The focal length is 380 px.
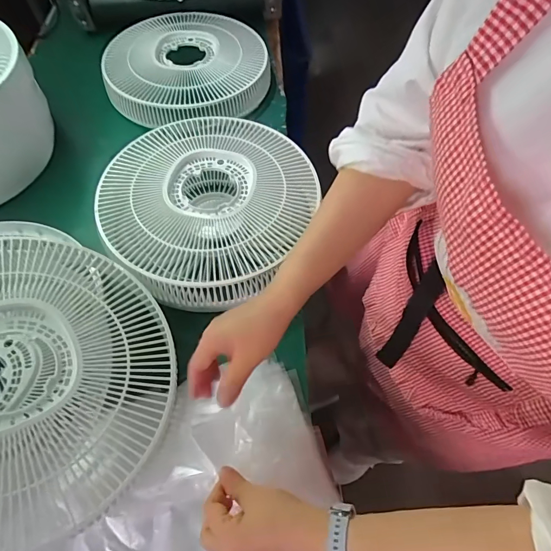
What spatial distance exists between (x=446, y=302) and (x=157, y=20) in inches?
37.01

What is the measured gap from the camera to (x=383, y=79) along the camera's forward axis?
347 mm

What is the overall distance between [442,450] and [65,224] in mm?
758

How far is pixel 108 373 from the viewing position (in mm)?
480

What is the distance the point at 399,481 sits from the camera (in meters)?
1.09

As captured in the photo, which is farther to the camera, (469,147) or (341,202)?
(341,202)

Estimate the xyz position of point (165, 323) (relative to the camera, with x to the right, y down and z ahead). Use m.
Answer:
(-0.144, 0.062, 0.498)

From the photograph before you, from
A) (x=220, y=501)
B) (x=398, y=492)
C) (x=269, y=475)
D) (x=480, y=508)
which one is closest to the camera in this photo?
(x=480, y=508)

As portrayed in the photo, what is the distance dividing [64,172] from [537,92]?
0.78 m

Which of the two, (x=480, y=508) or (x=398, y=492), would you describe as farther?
(x=398, y=492)

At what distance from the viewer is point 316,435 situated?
0.48m

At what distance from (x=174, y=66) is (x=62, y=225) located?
39.7 centimetres

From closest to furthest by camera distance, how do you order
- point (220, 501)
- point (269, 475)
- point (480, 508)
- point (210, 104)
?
point (480, 508), point (220, 501), point (269, 475), point (210, 104)

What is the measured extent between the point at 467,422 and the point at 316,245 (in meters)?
0.30

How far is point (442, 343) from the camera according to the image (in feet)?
1.40

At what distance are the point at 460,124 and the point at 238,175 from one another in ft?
1.44

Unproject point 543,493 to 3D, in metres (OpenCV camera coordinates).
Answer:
(0.202, 0.164, 0.288)

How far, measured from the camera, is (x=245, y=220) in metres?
0.56

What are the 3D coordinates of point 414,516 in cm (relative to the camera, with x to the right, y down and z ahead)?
(12.3, 21.4, 34.0)

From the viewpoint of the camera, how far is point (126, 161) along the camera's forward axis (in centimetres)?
62.6

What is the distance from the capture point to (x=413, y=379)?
52.0 cm

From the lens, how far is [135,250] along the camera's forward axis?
540 mm

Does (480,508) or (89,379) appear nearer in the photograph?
(480,508)
